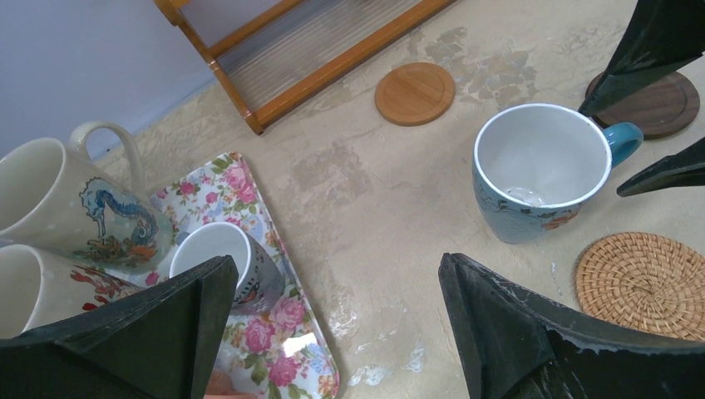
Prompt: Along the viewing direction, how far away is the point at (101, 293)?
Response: 10.7 inches

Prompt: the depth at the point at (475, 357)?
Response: 4.5 inches

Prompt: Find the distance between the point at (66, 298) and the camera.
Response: 9.6 inches

